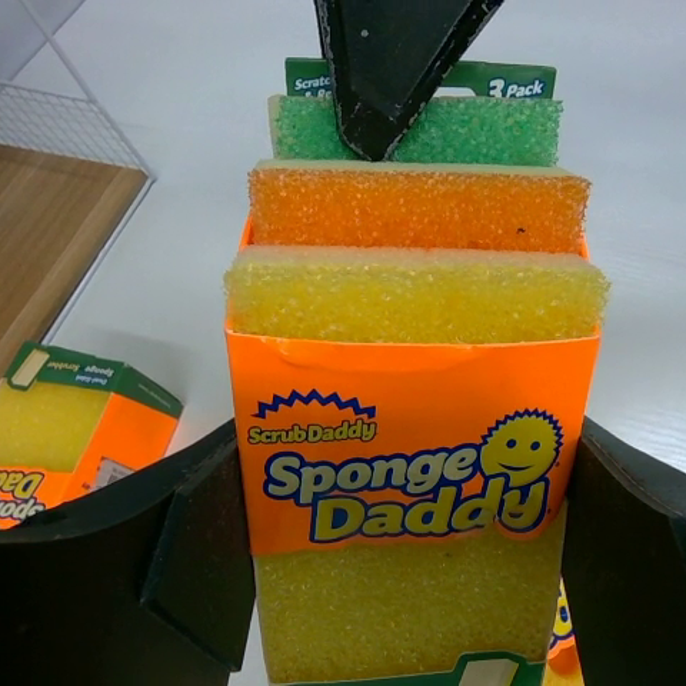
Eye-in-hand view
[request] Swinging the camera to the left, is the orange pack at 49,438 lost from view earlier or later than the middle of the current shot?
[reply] later
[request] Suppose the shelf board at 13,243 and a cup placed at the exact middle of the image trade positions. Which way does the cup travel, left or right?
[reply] left
